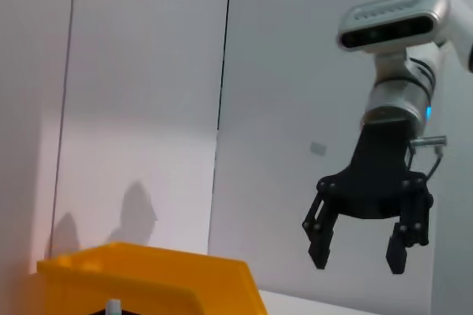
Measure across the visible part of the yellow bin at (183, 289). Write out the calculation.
Real size: about 22.8 cm
Edge pixels: (45, 285), (254, 285)
Size in pixels = 254 - 45 = 209 px
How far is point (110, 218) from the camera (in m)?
0.705
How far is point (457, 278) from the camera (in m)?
2.467
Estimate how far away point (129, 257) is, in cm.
64.8
